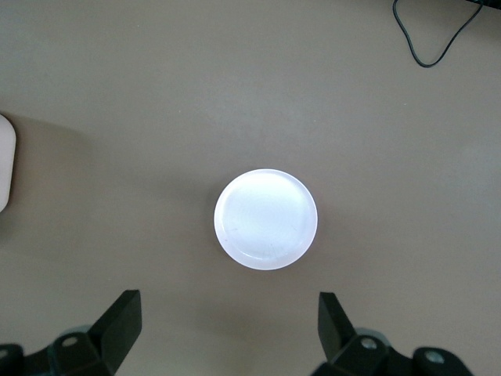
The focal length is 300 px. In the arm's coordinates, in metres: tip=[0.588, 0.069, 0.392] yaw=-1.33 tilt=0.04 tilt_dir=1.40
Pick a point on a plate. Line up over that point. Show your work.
Plate: pixel (264, 213)
Spot straight below the gripper: (252, 200)
Error right in the picture ≈ 0.024 m
Error up in the picture ≈ -0.024 m
Picture right, in the arm's axes = (cos(yaw), sin(yaw)) = (cos(-1.33), sin(-1.33)) = (0.238, -0.971)
Picture up, in the arm's axes = (-sin(yaw), cos(yaw)) = (0.971, 0.238)
Move = error right × picture right + error up × picture up = 0.024 × (0.238, -0.971) + (-0.024) × (0.971, 0.238) = (-0.018, -0.029) m
Target = tip + move = (0.588, 0.069) + (-0.018, -0.029) = (0.570, 0.040) m
Distance to move = √((-0.018)² + (-0.029)²) = 0.034 m
Already lined up (within 0.02 m)? 0.034 ≥ 0.02, so no
